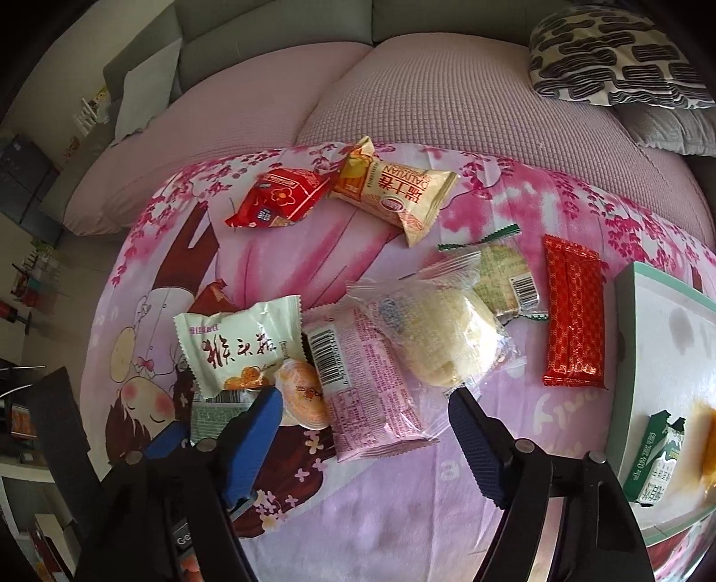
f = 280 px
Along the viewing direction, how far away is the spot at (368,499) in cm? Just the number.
15.6
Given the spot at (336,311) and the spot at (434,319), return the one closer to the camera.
spot at (434,319)
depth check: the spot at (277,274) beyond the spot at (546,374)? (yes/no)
Yes
